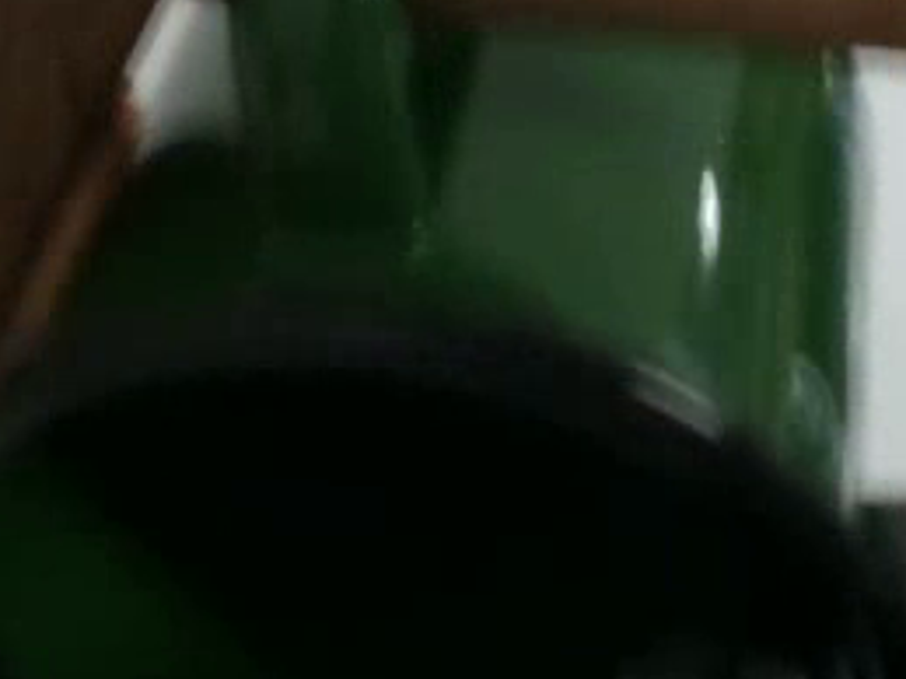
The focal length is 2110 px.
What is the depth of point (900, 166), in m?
0.40
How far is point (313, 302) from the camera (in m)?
0.15
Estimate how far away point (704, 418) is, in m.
0.15
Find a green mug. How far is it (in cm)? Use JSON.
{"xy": [432, 498], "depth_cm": 21.6}
